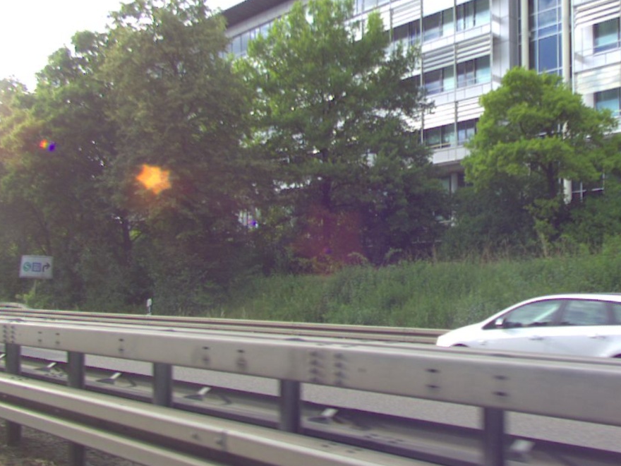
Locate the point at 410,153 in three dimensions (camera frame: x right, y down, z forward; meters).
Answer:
(4.77, -3.64, 33.13)

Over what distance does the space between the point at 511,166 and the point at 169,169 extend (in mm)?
12972

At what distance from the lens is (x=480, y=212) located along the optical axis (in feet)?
100

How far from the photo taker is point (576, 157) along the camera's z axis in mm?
24630

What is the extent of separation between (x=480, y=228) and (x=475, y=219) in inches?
16.2

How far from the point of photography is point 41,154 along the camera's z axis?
3173 centimetres

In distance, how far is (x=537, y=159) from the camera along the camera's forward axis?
83.7 feet

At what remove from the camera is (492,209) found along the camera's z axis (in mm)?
27721

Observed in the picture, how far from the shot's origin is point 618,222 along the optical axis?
22.6 m

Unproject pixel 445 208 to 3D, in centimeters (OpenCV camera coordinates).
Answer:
(650, -114, 3323)

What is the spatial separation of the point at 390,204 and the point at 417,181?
2564 millimetres

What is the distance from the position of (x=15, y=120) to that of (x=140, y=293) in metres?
8.99

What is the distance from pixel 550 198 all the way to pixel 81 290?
24.9 m

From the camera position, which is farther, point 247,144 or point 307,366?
point 247,144

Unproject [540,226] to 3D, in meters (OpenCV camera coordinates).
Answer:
(8.40, -0.23, 24.90)

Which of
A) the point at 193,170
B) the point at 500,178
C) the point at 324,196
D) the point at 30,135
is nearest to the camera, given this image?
the point at 500,178

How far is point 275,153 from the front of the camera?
109 ft

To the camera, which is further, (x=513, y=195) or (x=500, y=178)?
(x=513, y=195)

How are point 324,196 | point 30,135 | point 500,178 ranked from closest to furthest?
point 500,178 → point 30,135 → point 324,196

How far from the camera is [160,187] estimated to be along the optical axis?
2795cm

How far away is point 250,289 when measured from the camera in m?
29.2

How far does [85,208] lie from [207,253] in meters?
12.2

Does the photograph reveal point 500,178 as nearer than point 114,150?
Yes
